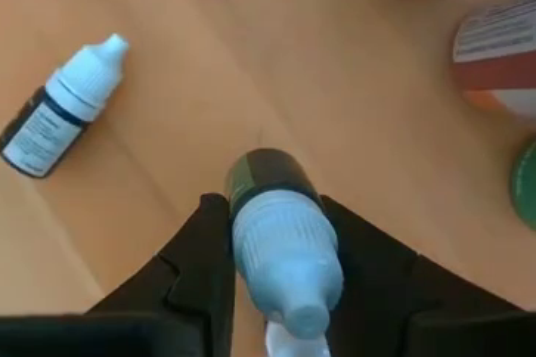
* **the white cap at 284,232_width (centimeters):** 1.6
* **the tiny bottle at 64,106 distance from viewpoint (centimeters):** 13.6
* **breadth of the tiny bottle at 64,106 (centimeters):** 1.7
